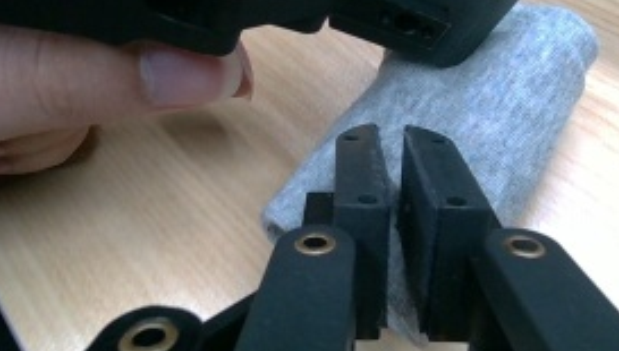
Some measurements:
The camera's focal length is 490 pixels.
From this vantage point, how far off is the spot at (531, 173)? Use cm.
about 9.9 cm

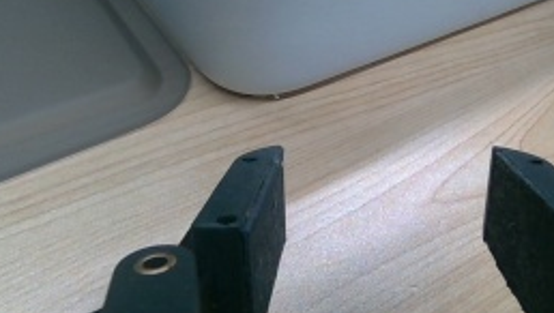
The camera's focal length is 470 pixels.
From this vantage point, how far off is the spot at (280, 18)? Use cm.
about 15.1 cm

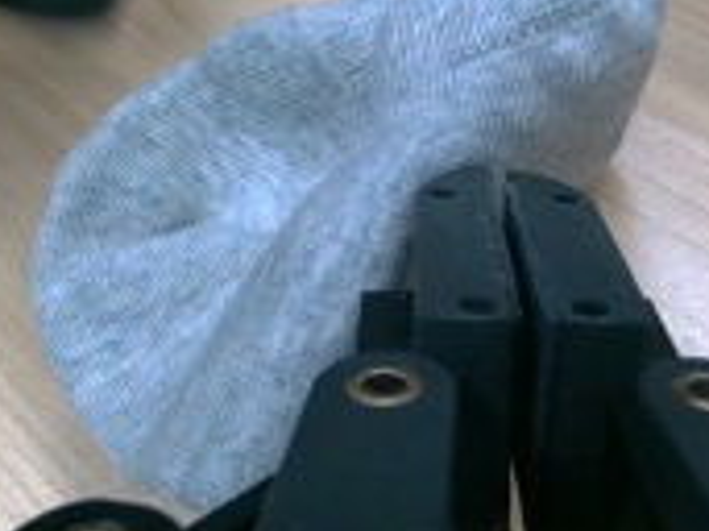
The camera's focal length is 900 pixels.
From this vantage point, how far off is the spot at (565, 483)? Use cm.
about 7.5 cm

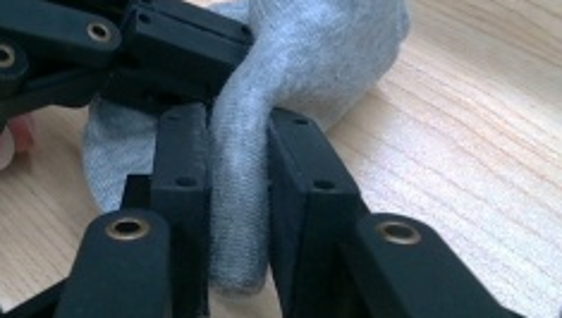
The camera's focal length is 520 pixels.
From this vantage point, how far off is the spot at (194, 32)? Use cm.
about 11.4 cm

